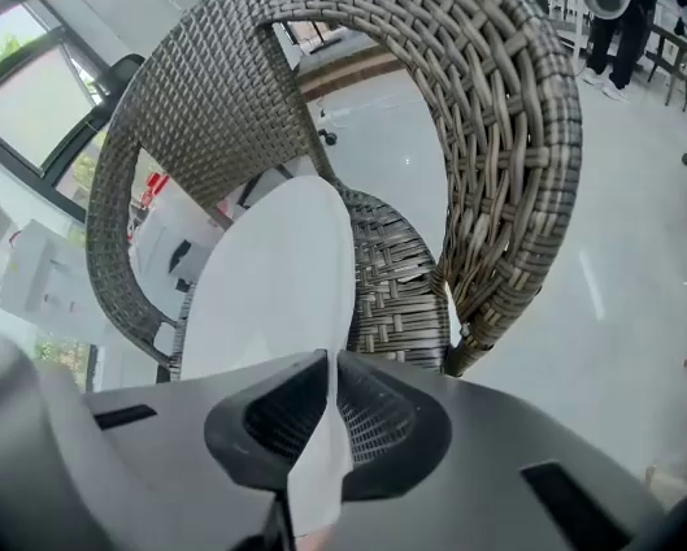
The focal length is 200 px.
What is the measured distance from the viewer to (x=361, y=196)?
9.25 inches

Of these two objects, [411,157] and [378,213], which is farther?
[411,157]

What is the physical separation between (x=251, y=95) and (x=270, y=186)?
2.917 ft

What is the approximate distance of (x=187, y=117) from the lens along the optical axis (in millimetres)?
181

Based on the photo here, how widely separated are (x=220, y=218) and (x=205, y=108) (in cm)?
20.0

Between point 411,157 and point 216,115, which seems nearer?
point 216,115

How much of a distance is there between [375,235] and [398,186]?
592mm

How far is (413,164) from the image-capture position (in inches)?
27.46

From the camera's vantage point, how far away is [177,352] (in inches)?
9.97

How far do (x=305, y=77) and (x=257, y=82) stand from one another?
2141 millimetres

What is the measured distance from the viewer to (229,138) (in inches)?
8.58

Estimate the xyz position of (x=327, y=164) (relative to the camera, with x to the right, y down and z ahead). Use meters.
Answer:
(-0.021, -0.159, 0.253)

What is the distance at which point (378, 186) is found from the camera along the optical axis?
2.367 feet

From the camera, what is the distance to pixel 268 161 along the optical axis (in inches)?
10.05

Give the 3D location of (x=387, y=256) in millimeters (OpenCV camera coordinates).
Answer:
(45, -19, 194)

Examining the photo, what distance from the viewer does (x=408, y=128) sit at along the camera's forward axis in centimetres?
78.5

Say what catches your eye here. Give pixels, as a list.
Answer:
- cushion (270, 291)
